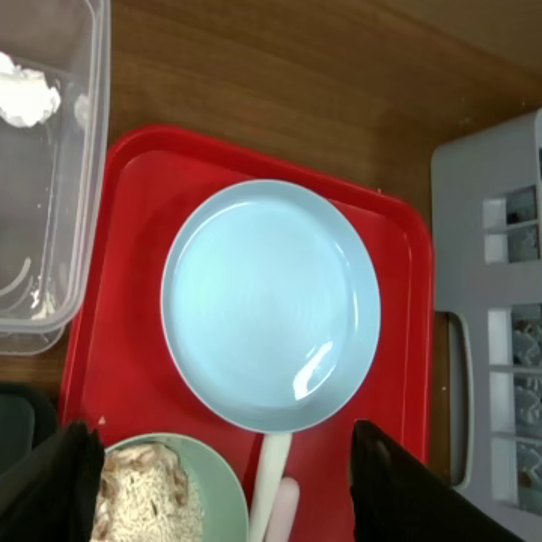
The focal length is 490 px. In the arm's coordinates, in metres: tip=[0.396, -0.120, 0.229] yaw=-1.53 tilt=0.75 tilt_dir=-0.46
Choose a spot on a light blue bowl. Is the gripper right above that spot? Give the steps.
Light blue bowl: at (270, 288)
Going straight down, the gripper lands at: (71, 386)
Error right in the image ~ 0.143 m
Error up in the image ~ 0.072 m
Image right, in the arm's axes = (cos(yaw), sin(yaw)) = (cos(-1.53), sin(-1.53)) = (0.041, -0.999)
Image up, in the arm's axes = (-sin(yaw), cos(yaw)) = (0.999, 0.041)
Move = error right * image right + error up * image up = 0.143 * (0.041, -0.999) + 0.072 * (0.999, 0.041) = (0.078, -0.140) m
New position = tip + move = (0.396, -0.120) + (0.078, -0.140) = (0.474, -0.260) m
Distance to move = sqrt(0.078**2 + (-0.140)**2) = 0.160 m
Lined up (within 0.02 m)? 0.160 >= 0.02, so no
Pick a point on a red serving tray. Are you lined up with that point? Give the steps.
Red serving tray: at (172, 166)
Going straight down, the gripper lands at: (71, 386)
Error right in the image ~ 0.061 m
Error up in the image ~ 0.157 m
Image right, in the arm's axes = (cos(yaw), sin(yaw)) = (cos(-1.53), sin(-1.53)) = (0.041, -0.999)
Image up, in the arm's axes = (-sin(yaw), cos(yaw)) = (0.999, 0.041)
Move = error right * image right + error up * image up = 0.061 * (0.041, -0.999) + 0.157 * (0.999, 0.041) = (0.159, -0.055) m
New position = tip + move = (0.396, -0.120) + (0.159, -0.055) = (0.555, -0.175) m
Distance to move = sqrt(0.159**2 + (-0.055)**2) = 0.168 m
Lined up (within 0.02 m)? 0.168 >= 0.02, so no
